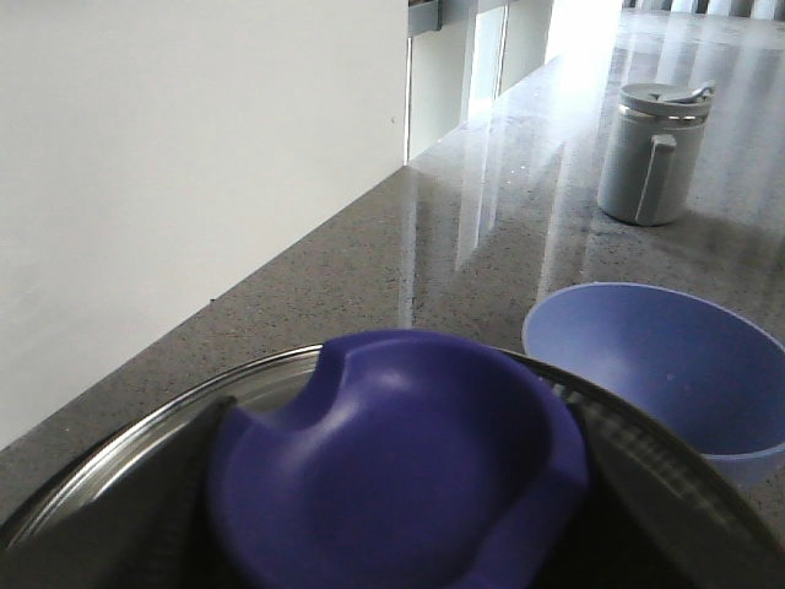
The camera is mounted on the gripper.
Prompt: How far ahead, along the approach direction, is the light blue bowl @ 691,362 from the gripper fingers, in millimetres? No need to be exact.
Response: 247 mm

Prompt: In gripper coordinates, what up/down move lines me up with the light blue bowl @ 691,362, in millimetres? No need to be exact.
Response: Down by 122 mm

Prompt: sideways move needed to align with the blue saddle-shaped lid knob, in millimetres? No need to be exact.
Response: Right by 5 mm

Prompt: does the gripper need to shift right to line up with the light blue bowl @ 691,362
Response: Yes

